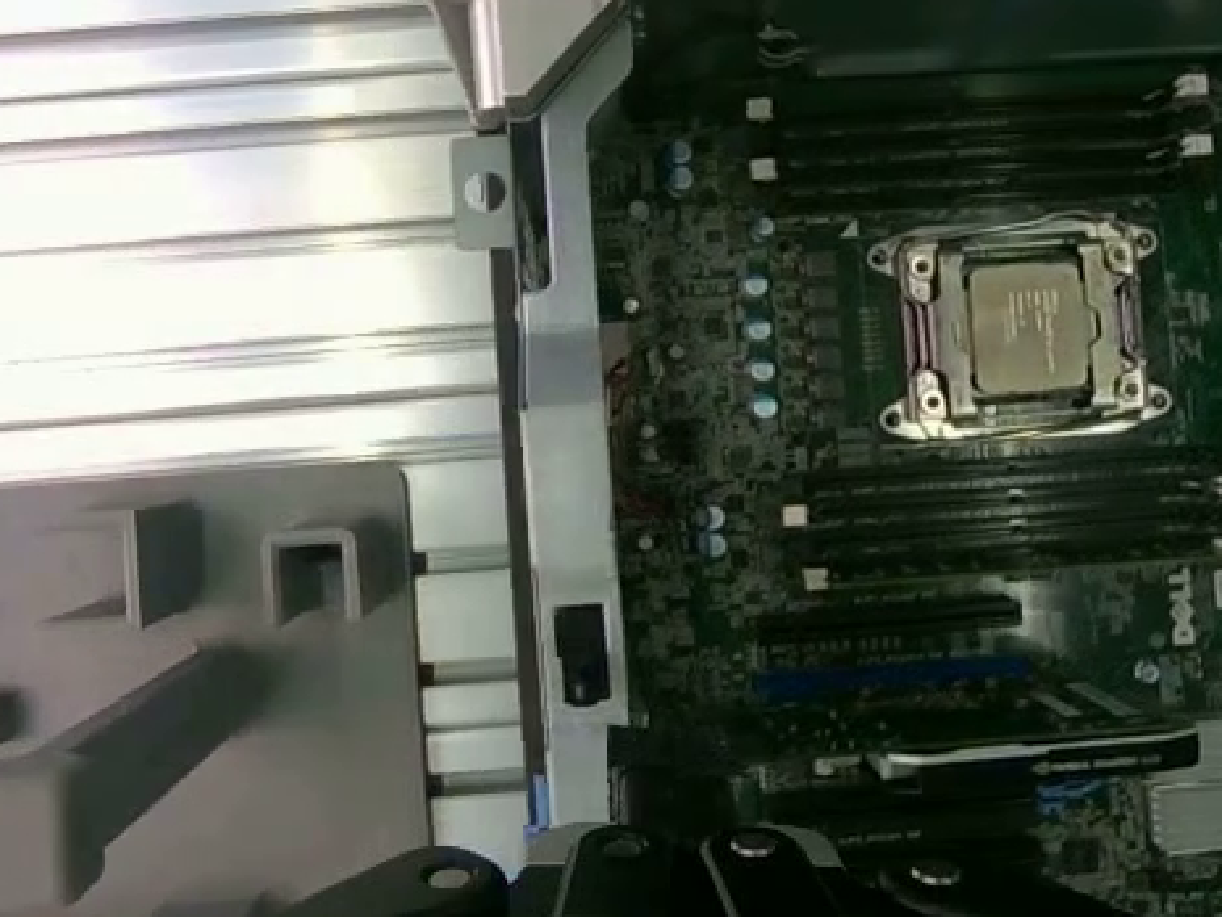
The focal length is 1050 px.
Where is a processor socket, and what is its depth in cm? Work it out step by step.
Position in the image: (1023, 316)
Edge pixels: (906, 338), (1142, 319)
Size in the image = sqrt((1142 - 906)**2 + (338 - 319)**2) = 237 px
Actual size ~ 8.3 cm
Distance = focal length * actual size / size in the image = 1050 * 8.3 / 237 = 36.8 cm
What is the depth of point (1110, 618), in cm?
35.8
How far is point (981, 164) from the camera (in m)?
0.36
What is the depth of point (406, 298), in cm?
37.6
